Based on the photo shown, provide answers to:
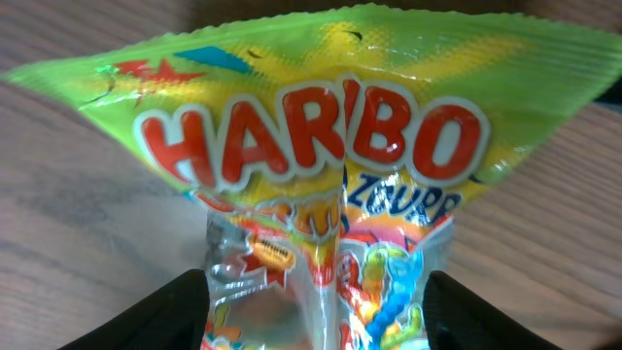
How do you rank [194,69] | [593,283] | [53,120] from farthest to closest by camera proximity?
[593,283] > [53,120] > [194,69]

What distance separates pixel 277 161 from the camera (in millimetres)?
94

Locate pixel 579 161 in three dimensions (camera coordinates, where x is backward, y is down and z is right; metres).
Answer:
(-0.138, -0.006, 0.118)

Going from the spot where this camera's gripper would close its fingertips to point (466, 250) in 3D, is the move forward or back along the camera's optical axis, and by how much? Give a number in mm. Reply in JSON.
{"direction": "forward", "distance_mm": 60}

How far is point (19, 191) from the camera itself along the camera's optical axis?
148mm

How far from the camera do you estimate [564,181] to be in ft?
0.465

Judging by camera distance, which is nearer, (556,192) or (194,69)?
(194,69)

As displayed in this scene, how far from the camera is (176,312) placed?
0.252 ft

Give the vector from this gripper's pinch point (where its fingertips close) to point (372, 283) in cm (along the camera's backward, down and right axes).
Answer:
(-2.8, 0.8, 2.4)

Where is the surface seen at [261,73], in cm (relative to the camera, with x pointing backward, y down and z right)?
(-8.6, -2.8, -1.4)

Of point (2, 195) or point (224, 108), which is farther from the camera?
point (2, 195)

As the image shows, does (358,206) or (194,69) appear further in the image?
(358,206)

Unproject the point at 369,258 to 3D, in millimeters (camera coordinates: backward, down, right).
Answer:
(-119, 31, 21)

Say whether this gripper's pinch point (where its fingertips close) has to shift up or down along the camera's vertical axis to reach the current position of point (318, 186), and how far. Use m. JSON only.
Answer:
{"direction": "up", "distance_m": 0.030}

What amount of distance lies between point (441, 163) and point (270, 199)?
0.179 ft

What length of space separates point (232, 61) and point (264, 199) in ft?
0.133

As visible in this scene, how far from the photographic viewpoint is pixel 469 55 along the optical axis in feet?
0.278

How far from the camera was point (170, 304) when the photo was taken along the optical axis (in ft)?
0.243

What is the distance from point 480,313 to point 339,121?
2.33 inches

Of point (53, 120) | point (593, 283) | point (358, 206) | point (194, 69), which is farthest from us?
point (593, 283)

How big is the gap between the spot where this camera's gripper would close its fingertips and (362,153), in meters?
0.044

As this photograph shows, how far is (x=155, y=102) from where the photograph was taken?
0.087 metres

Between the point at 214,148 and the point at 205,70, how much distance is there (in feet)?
0.070

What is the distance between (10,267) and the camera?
16.4cm

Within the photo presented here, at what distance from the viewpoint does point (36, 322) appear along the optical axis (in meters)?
0.177

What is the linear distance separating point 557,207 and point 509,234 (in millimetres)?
24

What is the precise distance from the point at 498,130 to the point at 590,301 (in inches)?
5.47
